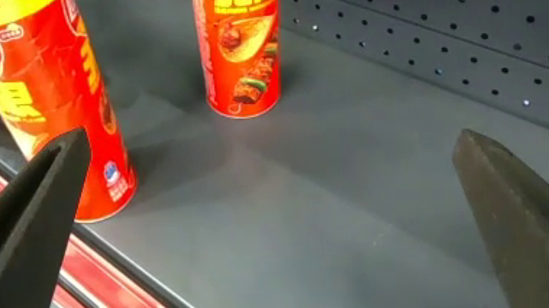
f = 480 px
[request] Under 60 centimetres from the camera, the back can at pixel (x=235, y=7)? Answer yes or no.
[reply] Yes
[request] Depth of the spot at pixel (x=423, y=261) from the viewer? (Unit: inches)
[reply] Its depth is about 13.0 inches.
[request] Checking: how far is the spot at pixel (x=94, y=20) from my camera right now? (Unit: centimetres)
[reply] Somewhere near 53.1 centimetres.
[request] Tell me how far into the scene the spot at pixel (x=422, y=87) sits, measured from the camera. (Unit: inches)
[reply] About 17.5 inches.
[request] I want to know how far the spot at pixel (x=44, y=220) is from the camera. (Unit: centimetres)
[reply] It's roughly 8.8 centimetres from the lens.
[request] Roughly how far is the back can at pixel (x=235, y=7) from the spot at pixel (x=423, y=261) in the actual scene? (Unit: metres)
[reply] About 0.216 metres apart.
